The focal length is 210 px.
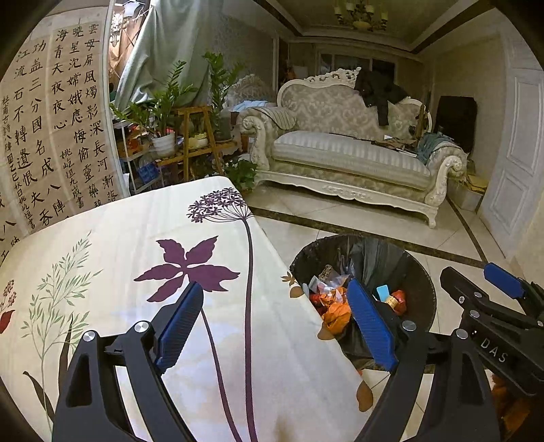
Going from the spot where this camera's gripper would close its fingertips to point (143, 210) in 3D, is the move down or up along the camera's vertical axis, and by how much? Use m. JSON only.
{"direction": "up", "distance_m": 0.071}

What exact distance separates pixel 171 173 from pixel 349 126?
1.64m

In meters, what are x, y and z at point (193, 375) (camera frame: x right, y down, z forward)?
(-0.070, 0.127, 0.137)

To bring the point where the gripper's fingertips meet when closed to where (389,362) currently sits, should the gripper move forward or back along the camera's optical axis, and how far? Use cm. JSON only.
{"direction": "back", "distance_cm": 7.4}

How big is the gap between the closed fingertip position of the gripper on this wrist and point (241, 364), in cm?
8.9

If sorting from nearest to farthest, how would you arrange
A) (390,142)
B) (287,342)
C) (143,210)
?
(287,342)
(143,210)
(390,142)

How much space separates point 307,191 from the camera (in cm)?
176.0

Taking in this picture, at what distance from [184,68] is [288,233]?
1410mm

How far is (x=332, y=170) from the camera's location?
4.828 ft

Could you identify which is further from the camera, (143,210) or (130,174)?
(130,174)

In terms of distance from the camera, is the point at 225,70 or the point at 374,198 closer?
the point at 225,70

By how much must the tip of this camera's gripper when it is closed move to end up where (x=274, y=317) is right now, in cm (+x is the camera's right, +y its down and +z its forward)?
(0.0, 5.2, 6.0)

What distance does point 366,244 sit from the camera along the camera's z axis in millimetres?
406

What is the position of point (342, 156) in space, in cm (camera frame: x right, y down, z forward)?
(48.3, -51.2, 136.4)

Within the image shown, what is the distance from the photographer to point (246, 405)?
0.12 m

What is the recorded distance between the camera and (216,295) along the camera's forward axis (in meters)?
0.21

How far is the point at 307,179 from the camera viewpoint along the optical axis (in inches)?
62.31

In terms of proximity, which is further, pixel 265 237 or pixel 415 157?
pixel 415 157

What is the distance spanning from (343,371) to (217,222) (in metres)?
0.27

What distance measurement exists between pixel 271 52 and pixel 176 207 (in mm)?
4958

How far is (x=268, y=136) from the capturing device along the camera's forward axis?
150.7 centimetres

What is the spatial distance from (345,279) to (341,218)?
1144 mm

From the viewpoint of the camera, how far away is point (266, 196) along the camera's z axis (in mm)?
1686

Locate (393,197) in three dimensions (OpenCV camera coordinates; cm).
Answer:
(90.3, -24.0, 139.8)

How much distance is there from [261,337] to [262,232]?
0.16m

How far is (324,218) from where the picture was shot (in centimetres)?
145.0

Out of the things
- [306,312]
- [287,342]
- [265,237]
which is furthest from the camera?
[265,237]
